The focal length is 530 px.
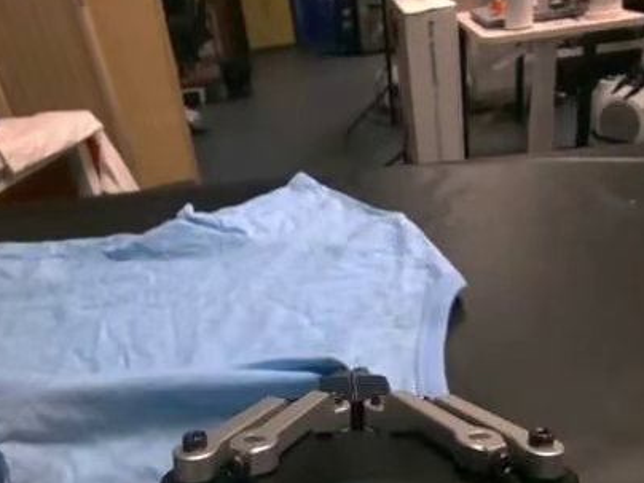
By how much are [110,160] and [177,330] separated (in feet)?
3.46

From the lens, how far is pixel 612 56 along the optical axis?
2867 millimetres

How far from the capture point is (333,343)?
13.14 inches

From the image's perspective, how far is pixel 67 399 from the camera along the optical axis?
294mm

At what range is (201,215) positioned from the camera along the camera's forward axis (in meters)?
0.51

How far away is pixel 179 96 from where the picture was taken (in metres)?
2.69

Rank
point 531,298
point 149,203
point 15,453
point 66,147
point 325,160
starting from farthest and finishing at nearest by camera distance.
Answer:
point 325,160
point 66,147
point 149,203
point 531,298
point 15,453

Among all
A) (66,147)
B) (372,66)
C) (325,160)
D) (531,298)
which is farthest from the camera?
(372,66)

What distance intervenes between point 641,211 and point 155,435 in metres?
0.40

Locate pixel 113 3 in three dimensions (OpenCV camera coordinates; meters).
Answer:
(-0.862, -0.982, 2.192)

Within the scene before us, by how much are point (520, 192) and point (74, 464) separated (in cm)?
41.6

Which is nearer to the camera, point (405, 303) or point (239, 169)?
point (405, 303)

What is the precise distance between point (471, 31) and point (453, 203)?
3.181 feet

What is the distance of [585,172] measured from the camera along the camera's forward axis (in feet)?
1.65

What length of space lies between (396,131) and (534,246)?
309.2cm

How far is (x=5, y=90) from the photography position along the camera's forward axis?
2.25 m

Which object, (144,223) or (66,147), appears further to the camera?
(66,147)

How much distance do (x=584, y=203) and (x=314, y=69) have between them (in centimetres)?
559.4

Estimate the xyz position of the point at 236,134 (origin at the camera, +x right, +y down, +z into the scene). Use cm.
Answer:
(-63.1, -78.6, 390.8)

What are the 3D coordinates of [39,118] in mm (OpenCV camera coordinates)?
(-657, -284, 1222)

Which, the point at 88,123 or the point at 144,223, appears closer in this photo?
the point at 144,223

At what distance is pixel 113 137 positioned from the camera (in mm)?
2248

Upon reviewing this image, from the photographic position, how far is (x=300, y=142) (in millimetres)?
3510
